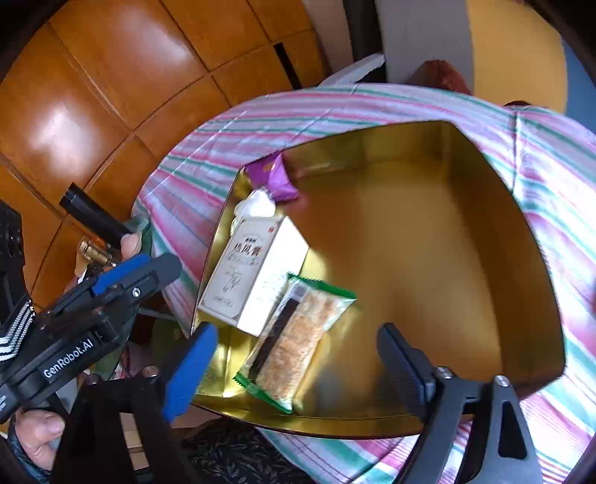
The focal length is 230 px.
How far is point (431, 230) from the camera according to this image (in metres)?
0.192

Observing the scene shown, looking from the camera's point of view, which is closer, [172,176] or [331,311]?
[331,311]

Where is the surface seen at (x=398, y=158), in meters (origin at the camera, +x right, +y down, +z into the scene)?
(0.128, -0.129, 0.247)

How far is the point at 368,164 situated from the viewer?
262mm

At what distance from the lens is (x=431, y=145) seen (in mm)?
219

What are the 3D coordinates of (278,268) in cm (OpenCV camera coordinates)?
(-1.4, 0.7, 18.5)

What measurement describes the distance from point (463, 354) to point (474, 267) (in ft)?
0.255

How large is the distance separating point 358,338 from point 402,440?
95 millimetres

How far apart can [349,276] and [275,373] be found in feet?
0.345

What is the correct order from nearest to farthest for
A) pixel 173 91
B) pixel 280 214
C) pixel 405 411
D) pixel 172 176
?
pixel 405 411
pixel 280 214
pixel 172 176
pixel 173 91

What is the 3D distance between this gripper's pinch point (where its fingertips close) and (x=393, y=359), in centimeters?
6.1

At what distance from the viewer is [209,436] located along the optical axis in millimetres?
201

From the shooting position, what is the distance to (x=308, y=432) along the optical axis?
10.2cm

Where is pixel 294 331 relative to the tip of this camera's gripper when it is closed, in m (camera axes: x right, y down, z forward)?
(-0.002, 0.016, 0.035)

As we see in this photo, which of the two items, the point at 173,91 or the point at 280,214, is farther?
the point at 173,91

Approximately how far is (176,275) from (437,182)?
270 mm

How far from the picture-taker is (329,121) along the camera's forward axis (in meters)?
0.361

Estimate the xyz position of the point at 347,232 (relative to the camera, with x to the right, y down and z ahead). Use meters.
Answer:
(0.051, -0.028, 0.226)

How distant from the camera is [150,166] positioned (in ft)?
2.239

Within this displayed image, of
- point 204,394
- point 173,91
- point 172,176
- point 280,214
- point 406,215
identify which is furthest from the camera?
point 173,91

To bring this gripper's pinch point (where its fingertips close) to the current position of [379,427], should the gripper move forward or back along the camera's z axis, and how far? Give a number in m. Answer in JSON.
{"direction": "back", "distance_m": 0.026}

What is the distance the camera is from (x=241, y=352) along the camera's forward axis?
20.3cm

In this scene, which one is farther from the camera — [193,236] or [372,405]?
[193,236]

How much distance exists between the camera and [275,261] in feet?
0.597

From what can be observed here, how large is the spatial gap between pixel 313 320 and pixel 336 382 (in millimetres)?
56

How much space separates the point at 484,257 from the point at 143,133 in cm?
96.6

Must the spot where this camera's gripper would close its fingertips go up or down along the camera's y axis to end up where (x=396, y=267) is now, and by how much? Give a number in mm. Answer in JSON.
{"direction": "up", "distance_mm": 30}
